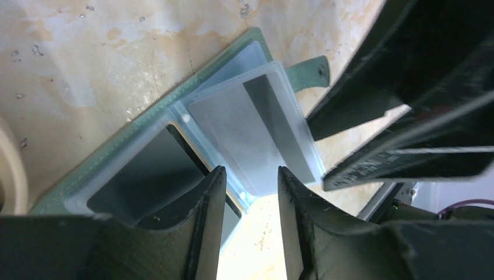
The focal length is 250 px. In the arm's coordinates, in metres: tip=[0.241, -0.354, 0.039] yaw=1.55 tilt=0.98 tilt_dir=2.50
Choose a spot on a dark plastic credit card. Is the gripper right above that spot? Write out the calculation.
Dark plastic credit card: pixel (151, 169)
Spot straight below the gripper: (233, 167)
Gap right in the picture ≈ -0.053 m
Gap up in the picture ≈ 0.008 m
Picture right, in the arm's axes = (cos(yaw), sin(yaw)) = (cos(1.55), sin(1.55)) = (0.021, 1.000)
Picture up, in the arm's axes = (-sin(yaw), cos(yaw)) = (-1.000, 0.021)
Move = gap right · picture right + gap up · picture up = -0.053 · (0.021, 1.000) + 0.008 · (-1.000, 0.021) = (-0.009, -0.053) m
Target = tip + move = (0.241, -0.354) + (-0.009, -0.053) = (0.232, -0.407) m
Distance to move = √((-0.009)² + (-0.053)²) = 0.054 m
Lined up (within 0.02 m)? 0.054 ≥ 0.02, so no
